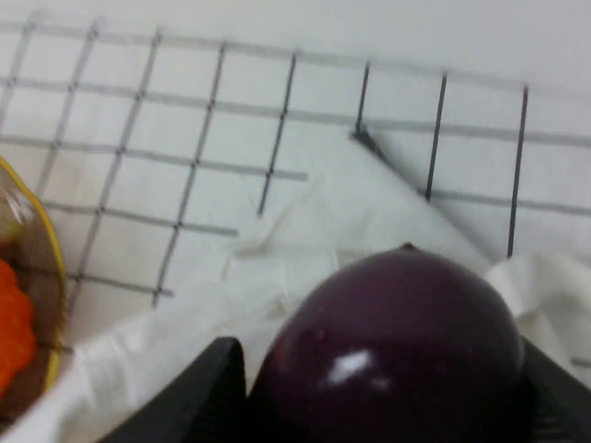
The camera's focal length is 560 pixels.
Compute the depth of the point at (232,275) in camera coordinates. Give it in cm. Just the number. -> 28.1
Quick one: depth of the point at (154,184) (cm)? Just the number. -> 33.4
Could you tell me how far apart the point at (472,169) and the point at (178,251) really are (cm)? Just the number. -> 17.5
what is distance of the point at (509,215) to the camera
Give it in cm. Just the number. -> 31.0
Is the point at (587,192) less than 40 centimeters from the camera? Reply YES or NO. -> YES.
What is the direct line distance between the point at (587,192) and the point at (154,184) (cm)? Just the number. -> 25.0
